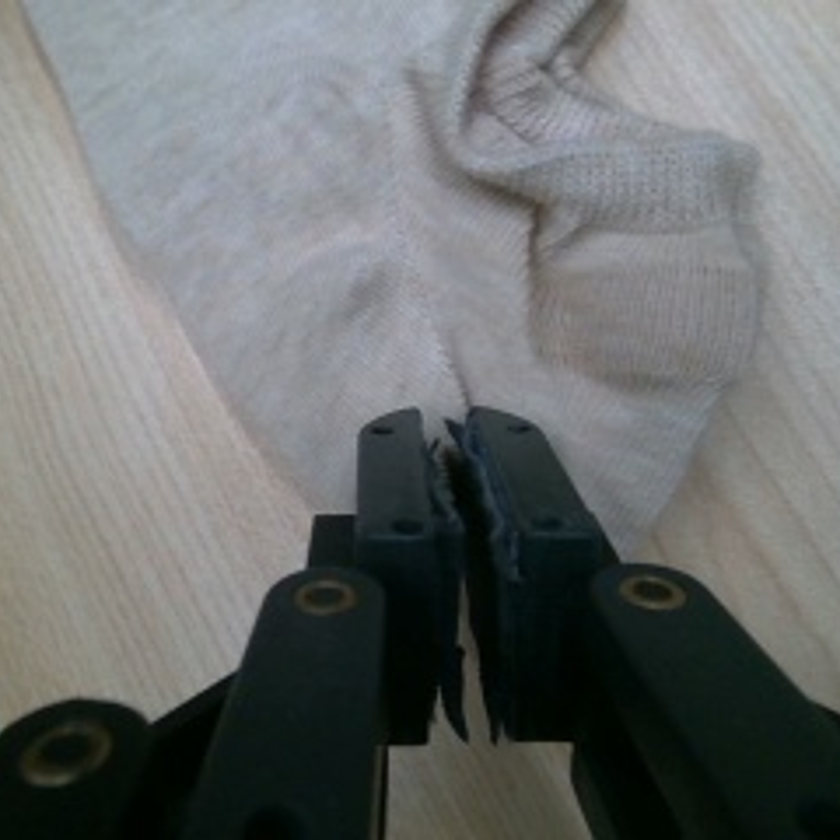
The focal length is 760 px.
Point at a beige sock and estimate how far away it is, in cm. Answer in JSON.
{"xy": [428, 236], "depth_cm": 11.9}
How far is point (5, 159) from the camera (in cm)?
14.1
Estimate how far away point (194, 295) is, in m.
0.129
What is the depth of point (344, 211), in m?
0.123
